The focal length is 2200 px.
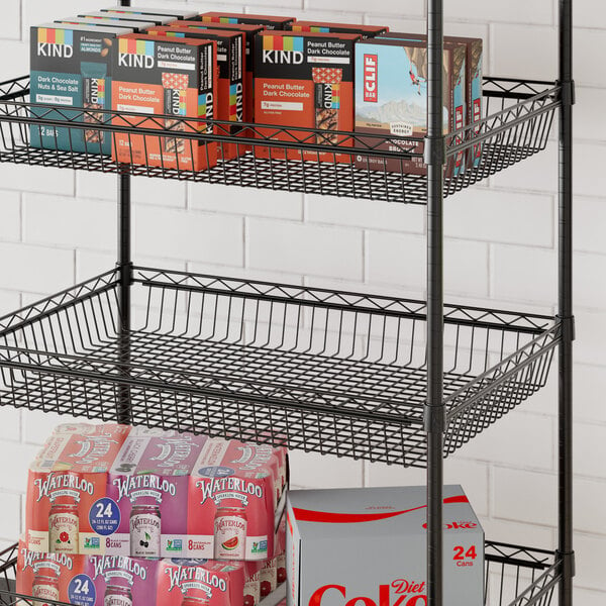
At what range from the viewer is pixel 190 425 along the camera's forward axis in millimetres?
3793

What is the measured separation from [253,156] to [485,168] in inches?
19.9

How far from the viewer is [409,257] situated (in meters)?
4.46

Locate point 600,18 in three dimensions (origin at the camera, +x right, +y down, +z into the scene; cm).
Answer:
(54, -52, 402)

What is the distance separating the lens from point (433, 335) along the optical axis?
326cm

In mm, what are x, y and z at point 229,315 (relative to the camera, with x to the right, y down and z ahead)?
(-154, 27, 4640)

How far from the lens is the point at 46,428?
521cm

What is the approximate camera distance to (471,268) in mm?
4381

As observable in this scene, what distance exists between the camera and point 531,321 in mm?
4209

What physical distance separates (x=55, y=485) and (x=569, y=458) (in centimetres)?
93

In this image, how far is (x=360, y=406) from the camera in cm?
384

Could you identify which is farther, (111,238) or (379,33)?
(111,238)

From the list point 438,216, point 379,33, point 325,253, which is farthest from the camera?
point 325,253

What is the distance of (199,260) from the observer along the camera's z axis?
478cm

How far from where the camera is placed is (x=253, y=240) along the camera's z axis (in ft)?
15.3

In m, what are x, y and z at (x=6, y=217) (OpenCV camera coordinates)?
(-0.69, -0.20, 5.09)

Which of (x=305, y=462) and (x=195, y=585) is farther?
(x=305, y=462)

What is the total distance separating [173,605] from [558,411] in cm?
84

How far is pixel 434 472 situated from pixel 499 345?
104cm

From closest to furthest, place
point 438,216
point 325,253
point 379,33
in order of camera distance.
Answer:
1. point 438,216
2. point 379,33
3. point 325,253

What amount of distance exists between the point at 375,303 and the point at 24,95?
79cm

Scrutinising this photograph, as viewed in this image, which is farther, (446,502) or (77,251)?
(77,251)

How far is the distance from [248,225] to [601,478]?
0.93 metres
